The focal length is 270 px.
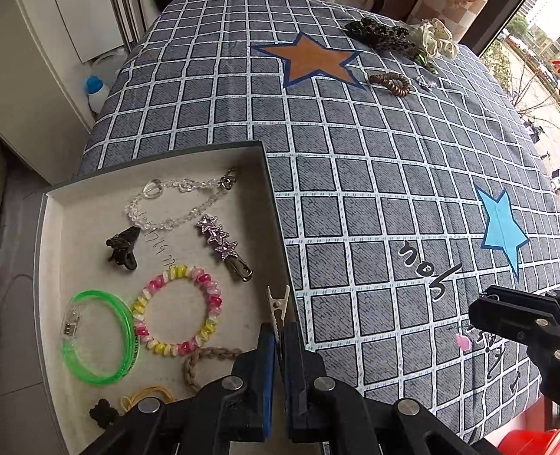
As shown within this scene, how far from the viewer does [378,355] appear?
0.658 feet

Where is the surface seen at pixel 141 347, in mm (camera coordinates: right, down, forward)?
(-111, 91, 176)

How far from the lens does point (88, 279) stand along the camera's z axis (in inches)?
7.46

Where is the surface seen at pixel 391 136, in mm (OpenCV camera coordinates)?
(131, -112, 288)

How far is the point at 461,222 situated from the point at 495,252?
6.9 centimetres

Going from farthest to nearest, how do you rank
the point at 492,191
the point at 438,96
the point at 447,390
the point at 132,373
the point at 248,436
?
the point at 438,96, the point at 492,191, the point at 447,390, the point at 132,373, the point at 248,436

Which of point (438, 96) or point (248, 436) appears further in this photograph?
point (438, 96)

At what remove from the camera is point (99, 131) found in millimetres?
249

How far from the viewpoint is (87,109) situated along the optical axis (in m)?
0.676

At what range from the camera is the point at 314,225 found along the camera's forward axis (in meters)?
0.235

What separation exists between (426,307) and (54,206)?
1.234 feet

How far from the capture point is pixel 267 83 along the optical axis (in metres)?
0.294

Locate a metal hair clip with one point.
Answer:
[278,307]

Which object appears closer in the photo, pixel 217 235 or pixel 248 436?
pixel 248 436

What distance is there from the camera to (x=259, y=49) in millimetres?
320

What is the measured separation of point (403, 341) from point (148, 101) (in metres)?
0.375

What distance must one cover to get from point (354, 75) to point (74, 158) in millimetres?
934

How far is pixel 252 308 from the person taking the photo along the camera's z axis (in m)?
0.200
